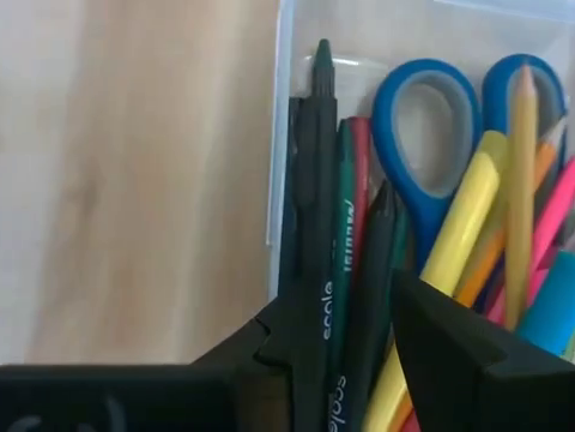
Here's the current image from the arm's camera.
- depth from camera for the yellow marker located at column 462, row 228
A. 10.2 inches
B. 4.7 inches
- B
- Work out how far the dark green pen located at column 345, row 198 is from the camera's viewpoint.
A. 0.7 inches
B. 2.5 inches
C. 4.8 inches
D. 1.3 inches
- C
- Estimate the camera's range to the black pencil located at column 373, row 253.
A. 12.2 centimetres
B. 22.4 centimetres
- A
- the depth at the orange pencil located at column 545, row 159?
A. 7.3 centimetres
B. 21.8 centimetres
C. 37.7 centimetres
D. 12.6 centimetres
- D
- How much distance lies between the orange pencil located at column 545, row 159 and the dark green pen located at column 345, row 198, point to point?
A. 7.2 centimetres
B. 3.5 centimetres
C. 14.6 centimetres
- A
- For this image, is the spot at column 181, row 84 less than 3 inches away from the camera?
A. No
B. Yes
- A
